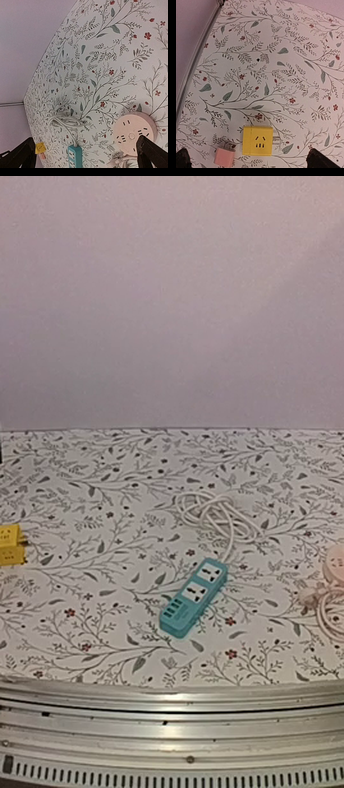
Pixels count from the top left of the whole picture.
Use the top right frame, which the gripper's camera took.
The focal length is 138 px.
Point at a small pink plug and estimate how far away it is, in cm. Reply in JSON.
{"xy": [225, 156], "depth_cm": 27.9}
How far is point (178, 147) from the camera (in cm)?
30.9
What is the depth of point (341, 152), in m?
0.289
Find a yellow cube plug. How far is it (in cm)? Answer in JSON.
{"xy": [258, 140], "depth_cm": 25.4}
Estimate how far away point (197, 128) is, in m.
0.320
